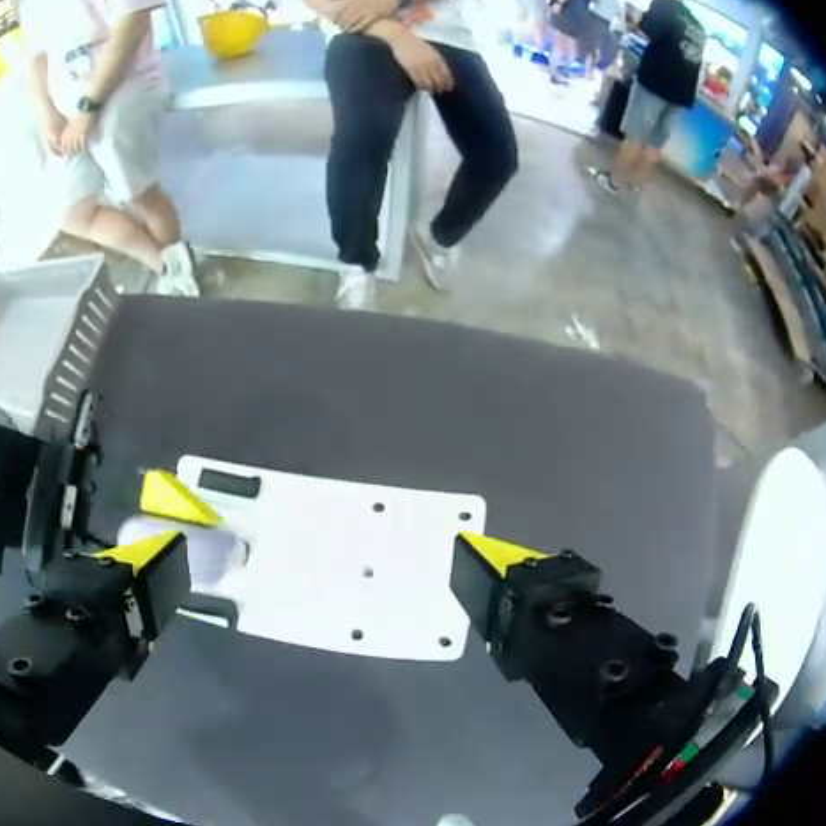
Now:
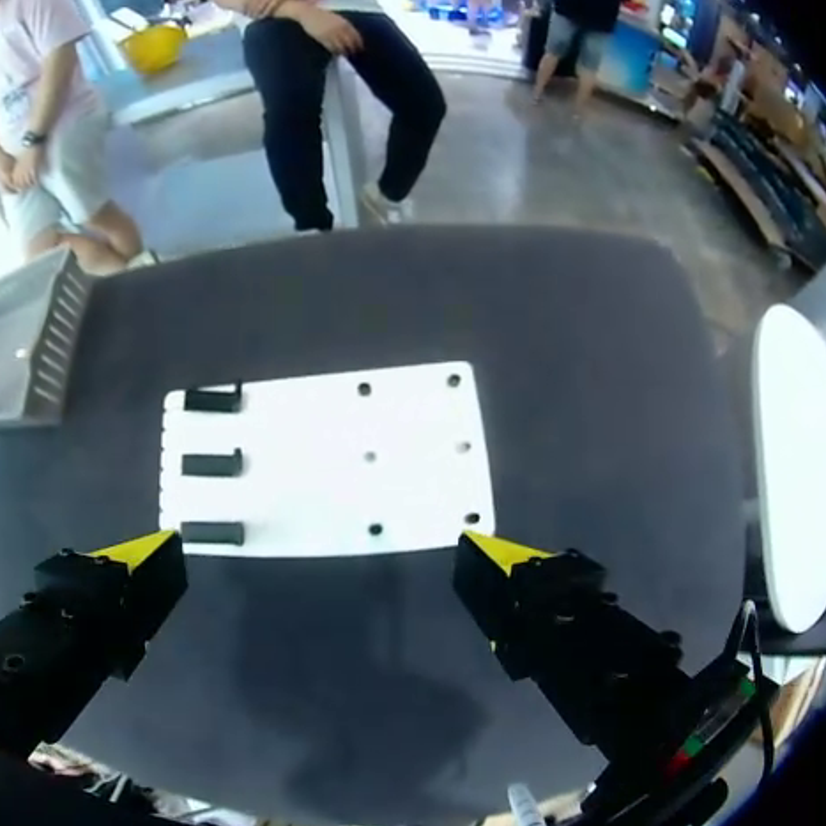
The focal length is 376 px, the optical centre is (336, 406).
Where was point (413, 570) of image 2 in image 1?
[385, 672]
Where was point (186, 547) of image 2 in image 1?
[182, 610]
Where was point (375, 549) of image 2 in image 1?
[354, 650]
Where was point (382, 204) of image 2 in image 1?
[431, 246]
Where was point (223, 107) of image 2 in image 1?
[290, 105]
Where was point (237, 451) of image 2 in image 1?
[245, 545]
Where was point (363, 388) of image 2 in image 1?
[377, 507]
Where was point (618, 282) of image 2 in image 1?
[646, 427]
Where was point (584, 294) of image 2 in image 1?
[611, 438]
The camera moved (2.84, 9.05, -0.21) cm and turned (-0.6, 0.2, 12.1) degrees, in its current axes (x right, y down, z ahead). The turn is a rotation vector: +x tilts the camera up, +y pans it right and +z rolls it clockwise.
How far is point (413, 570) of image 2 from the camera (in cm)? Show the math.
Match in image 1: (385, 672)
Lens distortion: too large to triangulate
Estimated depth ≈ 28.0 cm
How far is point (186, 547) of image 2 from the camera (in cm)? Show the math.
Match in image 1: (182, 610)
Lens distortion: too large to triangulate
Estimated depth ≈ 30.6 cm
